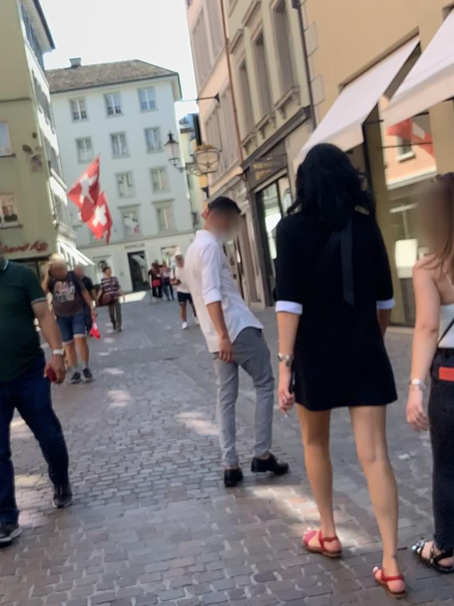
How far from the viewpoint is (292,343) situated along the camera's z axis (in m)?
3.02

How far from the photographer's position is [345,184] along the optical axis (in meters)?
3.08

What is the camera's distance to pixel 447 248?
2939 millimetres

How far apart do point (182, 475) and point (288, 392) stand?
2.07m

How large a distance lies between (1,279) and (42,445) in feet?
3.19

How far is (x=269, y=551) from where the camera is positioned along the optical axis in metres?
3.58

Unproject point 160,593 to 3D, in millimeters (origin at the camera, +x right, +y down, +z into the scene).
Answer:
(-271, 1173, 3247)

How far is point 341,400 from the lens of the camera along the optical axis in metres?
3.11

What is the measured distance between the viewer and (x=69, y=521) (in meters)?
4.36

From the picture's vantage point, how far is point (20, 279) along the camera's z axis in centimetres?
440

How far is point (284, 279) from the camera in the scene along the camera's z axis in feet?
9.99

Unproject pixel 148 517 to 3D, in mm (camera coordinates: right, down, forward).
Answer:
(-412, 1129, 4244)

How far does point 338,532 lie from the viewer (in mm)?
3712

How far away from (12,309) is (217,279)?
1235mm

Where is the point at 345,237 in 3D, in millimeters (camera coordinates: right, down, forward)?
(446, -247, 3065)

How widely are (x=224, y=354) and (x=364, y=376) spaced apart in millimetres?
1816
